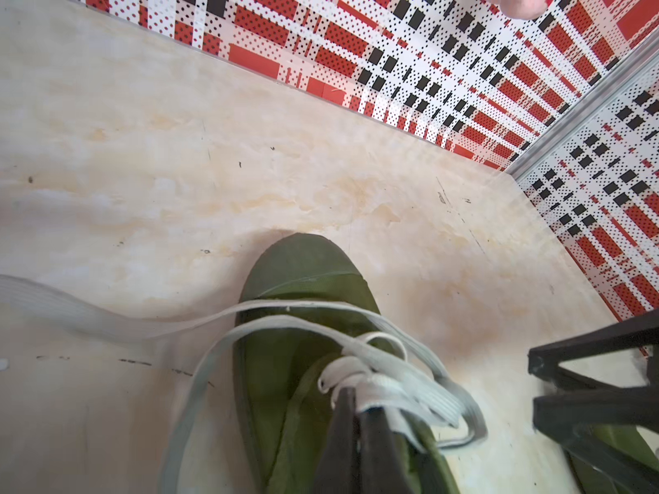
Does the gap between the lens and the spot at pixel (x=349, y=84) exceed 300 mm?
Yes.
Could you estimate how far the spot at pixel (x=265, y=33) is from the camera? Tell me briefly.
The camera sees the spot at pixel (x=265, y=33) at a depth of 380 mm.
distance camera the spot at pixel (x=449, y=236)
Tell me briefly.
The estimated depth of the spot at pixel (x=449, y=236) from the camera is 363 mm.
